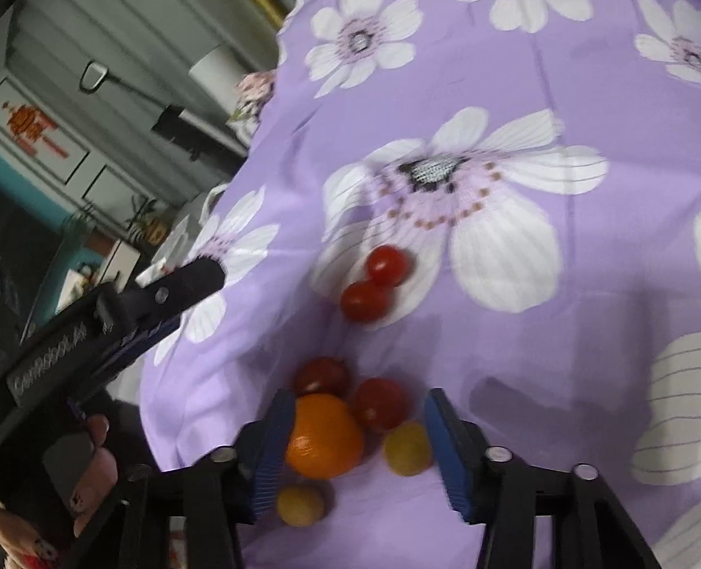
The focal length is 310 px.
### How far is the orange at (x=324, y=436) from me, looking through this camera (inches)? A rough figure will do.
5 inches.

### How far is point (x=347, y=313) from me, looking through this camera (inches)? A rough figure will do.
7 inches.

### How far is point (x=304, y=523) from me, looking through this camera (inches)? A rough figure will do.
5 inches.

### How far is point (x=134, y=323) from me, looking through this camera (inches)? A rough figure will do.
3 inches.

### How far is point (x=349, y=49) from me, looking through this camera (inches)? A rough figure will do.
17 inches.

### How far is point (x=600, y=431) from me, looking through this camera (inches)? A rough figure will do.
4 inches.

